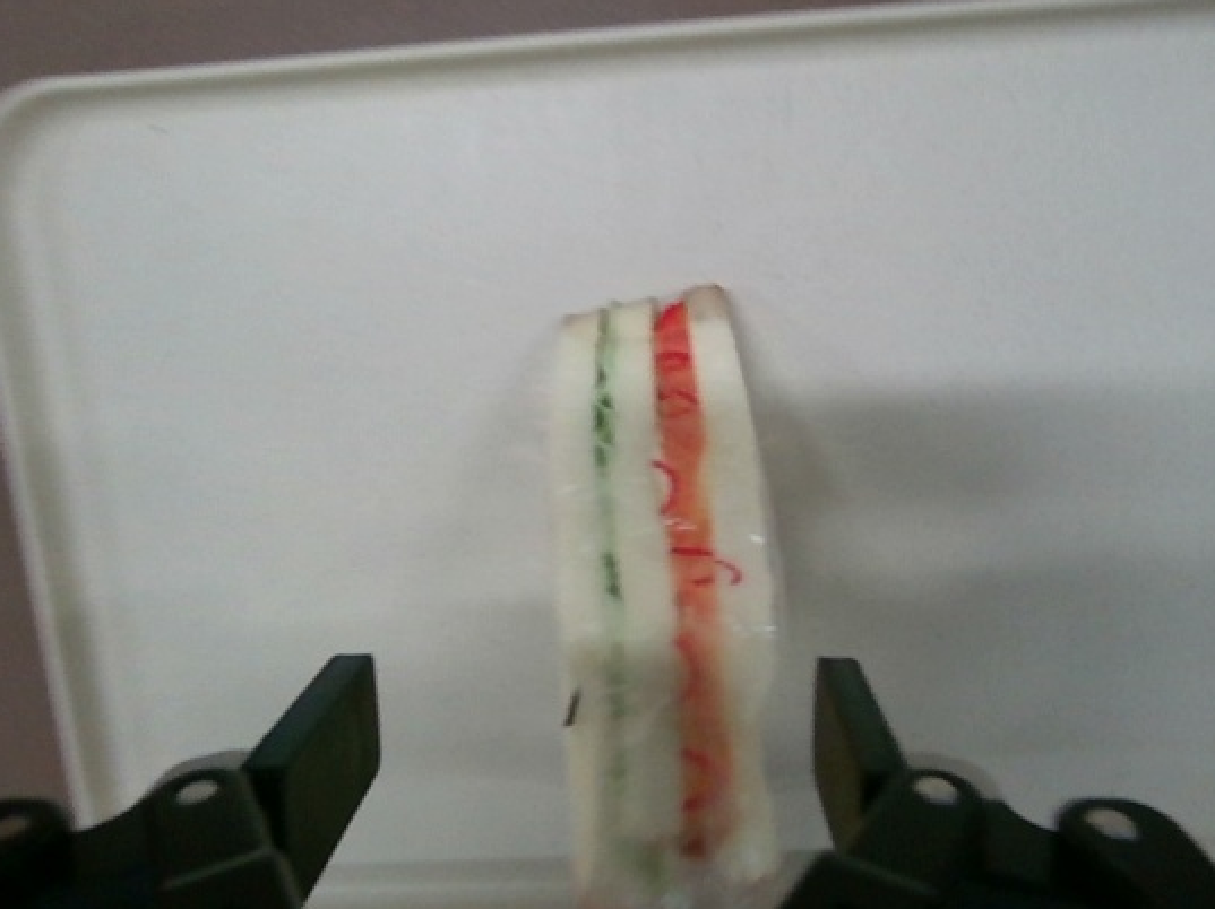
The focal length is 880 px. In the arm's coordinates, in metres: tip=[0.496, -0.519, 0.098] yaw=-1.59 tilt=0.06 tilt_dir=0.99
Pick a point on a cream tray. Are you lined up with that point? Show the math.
Cream tray: at (277, 299)
Spot straight below the gripper: (613, 636)
Offset right in the picture ≈ -0.102 m
Offset up in the picture ≈ 0.071 m
Picture right, in the arm's axes = (cos(yaw), sin(yaw)) = (cos(-1.59), sin(-1.59)) = (-0.019, -1.000)
Picture up, in the arm's axes = (-sin(yaw), cos(yaw)) = (1.000, -0.019)
Move = offset right × picture right + offset up × picture up = -0.102 × (-0.019, -1.000) + 0.071 × (1.000, -0.019) = (0.073, 0.101) m
Target = tip + move = (0.496, -0.519) + (0.073, 0.101) = (0.569, -0.418) m
Length of the move = √(0.073² + 0.101²) = 0.125 m
Lined up (within 0.02 m)? 0.125 ≥ 0.02, so no
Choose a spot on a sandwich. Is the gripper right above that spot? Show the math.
Sandwich: at (661, 616)
Spot straight below the gripper: (613, 636)
Offset right in the picture ≈ 0.010 m
Offset up in the picture ≈ 0.004 m
Picture right, in the arm's axes = (cos(yaw), sin(yaw)) = (cos(-1.59), sin(-1.59)) = (-0.019, -1.000)
Picture up, in the arm's axes = (-sin(yaw), cos(yaw)) = (1.000, -0.019)
Move = offset right × picture right + offset up × picture up = 0.010 × (-0.019, -1.000) + 0.004 × (1.000, -0.019) = (0.004, -0.010) m
Target = tip + move = (0.496, -0.519) + (0.004, -0.010) = (0.500, -0.529) m
Length of the move = √(0.004² + (-0.010)²) = 0.011 m
Lined up (within 0.02 m)? 0.011 < 0.02, so yes
